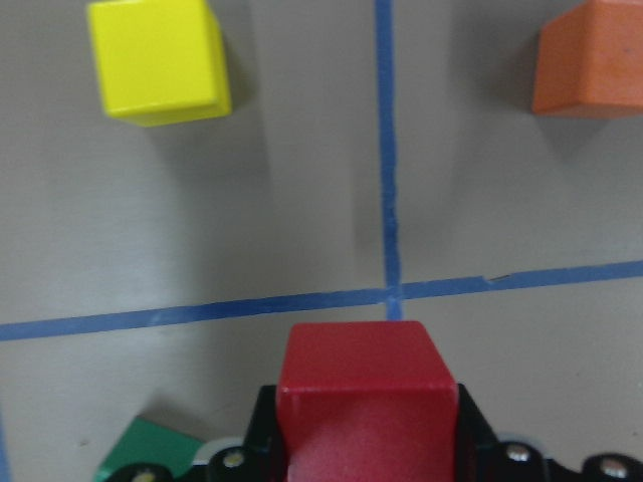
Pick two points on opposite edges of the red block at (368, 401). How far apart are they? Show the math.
Physical size ≈ 4.9 cm
Endpoints: (277, 401), (457, 401)
Size in pixels = 457 − 277 = 180 px
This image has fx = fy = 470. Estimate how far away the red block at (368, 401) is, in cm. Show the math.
Depth = focal length × physical size ÷ size in pixels = 470 × 4.9 ÷ 180 = 12.8 cm
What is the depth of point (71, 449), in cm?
28.0
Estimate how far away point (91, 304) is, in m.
0.27
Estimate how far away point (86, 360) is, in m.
0.27
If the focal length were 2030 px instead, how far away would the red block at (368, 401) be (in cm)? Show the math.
Depth = focal length × physical size ÷ size in pixels = 2030 × 4.9 ÷ 180 = 55.3 cm
